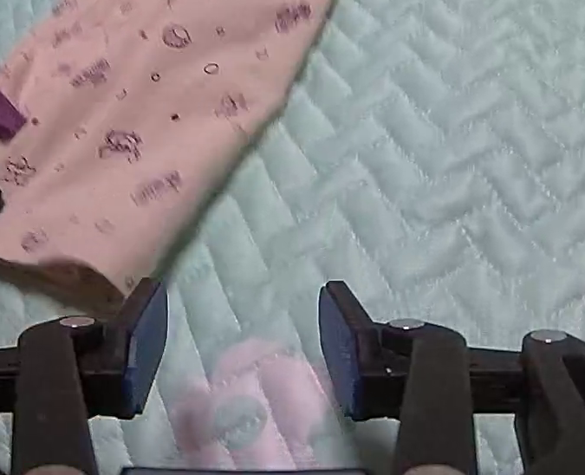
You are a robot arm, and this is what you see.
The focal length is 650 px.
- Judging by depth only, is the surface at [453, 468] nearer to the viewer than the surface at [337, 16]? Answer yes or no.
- yes
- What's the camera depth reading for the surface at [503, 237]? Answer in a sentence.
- The camera is 19.1 cm from the surface at [503, 237].
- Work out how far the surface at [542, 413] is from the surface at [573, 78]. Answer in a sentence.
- They're about 17.6 cm apart.
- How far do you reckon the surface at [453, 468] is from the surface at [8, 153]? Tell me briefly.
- About 26.6 cm.
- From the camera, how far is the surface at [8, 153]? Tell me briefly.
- About 27.6 cm.
